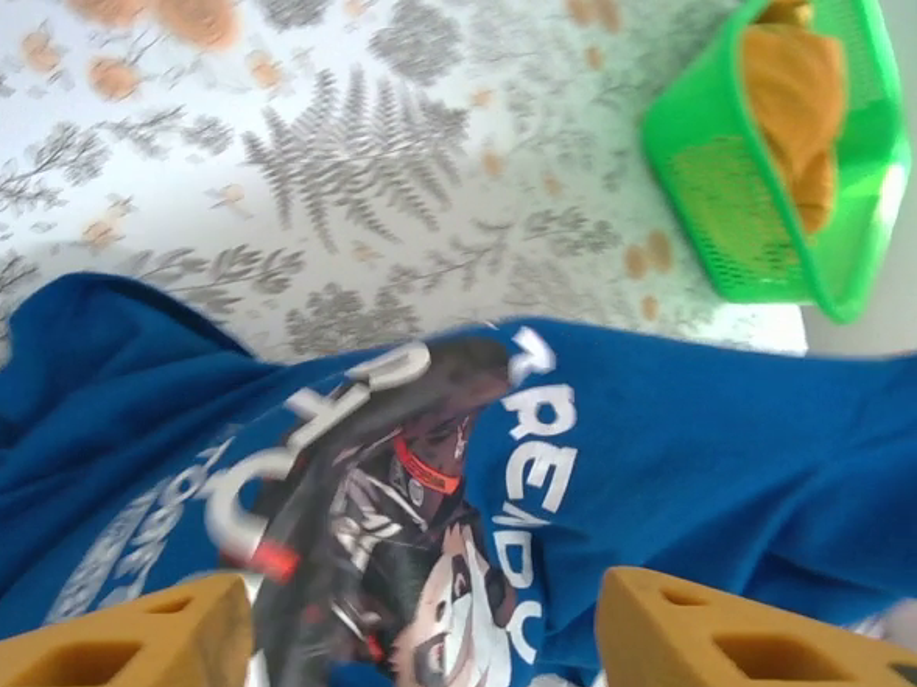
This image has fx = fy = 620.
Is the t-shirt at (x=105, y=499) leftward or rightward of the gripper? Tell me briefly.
Confirmed: left.
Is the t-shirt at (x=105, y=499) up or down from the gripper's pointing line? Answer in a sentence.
Move down.
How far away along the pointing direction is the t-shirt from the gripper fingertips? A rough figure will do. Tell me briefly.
Around 107 mm to go.
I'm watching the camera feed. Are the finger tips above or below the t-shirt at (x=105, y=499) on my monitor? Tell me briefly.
The finger tips appear below the t-shirt at (x=105, y=499) in the image.
